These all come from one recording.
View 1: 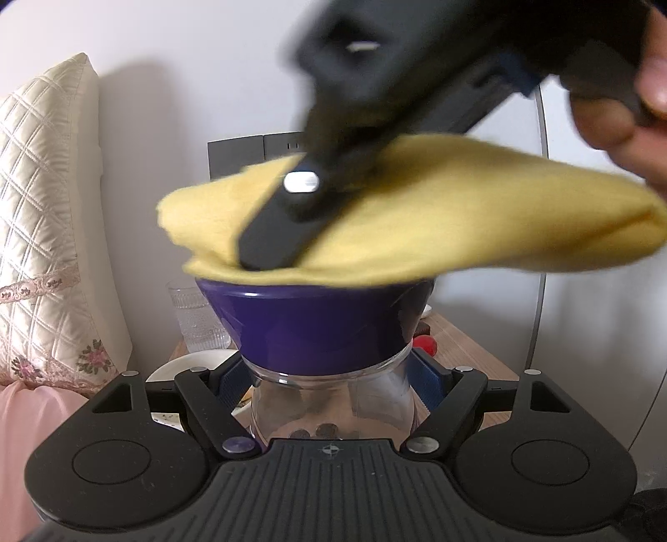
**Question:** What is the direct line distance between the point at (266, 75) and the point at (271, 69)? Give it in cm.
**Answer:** 1.8cm.

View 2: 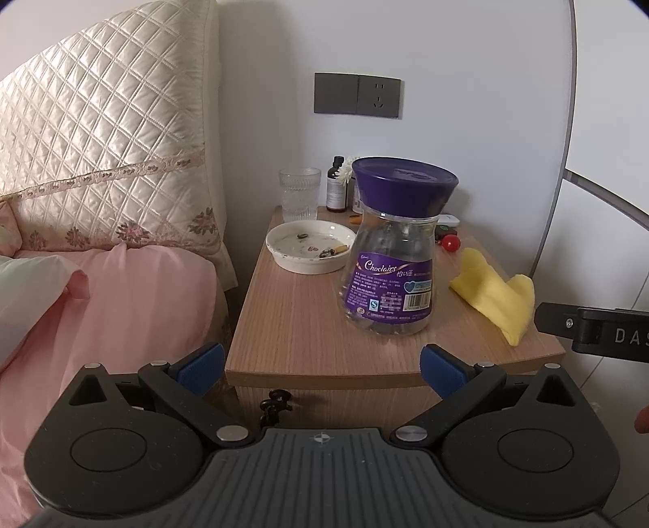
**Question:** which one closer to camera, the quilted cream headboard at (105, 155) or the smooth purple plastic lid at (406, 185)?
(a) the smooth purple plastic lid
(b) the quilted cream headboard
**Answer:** (a)

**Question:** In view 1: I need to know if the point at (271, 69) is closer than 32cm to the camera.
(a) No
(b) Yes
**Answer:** (a)

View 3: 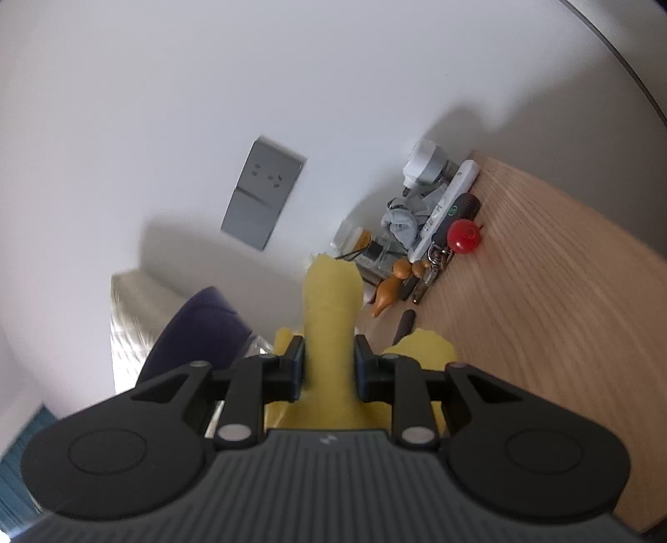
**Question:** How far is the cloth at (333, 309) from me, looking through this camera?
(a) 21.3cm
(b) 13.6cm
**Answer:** (b)

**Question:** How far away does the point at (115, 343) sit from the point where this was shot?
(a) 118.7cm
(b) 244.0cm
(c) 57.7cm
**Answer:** (c)

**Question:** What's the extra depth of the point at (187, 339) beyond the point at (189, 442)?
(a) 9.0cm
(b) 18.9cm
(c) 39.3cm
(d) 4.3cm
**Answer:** (a)

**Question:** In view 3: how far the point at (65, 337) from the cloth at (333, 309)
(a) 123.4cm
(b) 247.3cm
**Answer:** (a)

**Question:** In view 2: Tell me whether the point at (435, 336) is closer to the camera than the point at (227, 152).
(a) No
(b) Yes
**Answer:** (b)

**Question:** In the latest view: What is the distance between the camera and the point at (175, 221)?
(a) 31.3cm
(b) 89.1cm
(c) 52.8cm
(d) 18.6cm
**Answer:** (c)

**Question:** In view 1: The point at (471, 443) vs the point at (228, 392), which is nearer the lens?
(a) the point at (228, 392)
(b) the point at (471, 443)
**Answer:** (b)

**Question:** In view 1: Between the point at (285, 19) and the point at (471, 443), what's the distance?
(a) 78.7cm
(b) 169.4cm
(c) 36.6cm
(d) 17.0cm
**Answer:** (a)

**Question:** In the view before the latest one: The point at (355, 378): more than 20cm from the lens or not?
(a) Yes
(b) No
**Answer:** (a)

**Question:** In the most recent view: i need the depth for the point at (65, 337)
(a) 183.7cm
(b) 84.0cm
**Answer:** (b)

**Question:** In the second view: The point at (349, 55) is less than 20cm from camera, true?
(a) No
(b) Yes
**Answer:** (a)

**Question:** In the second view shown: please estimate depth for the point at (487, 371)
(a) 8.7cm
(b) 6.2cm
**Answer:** (a)

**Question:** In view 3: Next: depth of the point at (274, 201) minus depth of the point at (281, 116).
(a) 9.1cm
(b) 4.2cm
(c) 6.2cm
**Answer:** (c)

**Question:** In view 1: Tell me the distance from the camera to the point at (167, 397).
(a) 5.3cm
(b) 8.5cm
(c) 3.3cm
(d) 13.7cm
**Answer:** (b)

